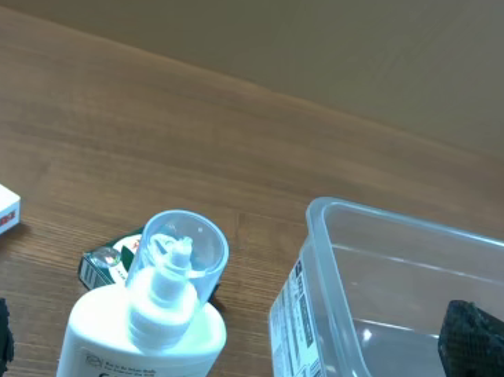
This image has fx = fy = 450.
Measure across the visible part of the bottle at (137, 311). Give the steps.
Physical size ≈ 5.6 cm
Opposite edges: (74, 309), (220, 314)
Size in pixels = √((220 − 74)² + (314 − 309)²) = 146 px
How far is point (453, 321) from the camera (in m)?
0.090
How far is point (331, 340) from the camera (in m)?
0.207
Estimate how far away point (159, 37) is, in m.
0.589
